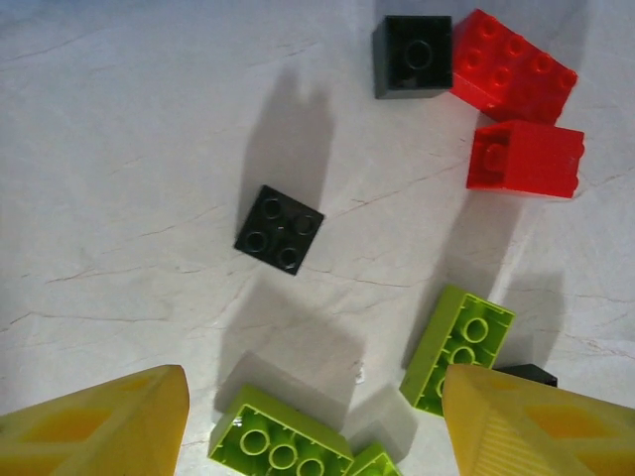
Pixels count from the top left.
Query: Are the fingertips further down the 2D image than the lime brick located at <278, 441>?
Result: No.
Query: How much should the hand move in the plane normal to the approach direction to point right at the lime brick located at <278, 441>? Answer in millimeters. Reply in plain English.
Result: In the gripper's own frame, pointing the fingers straight at the lime brick located at <278, 441> calls for a shift of 17 millimeters left and 95 millimeters down.
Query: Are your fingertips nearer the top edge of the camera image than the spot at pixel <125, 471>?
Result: Yes.
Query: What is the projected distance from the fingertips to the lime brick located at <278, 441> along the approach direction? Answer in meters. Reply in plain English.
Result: Projected onto the approach axis, the distance from the fingertips to the lime brick located at <278, 441> comes to 0.055 meters.
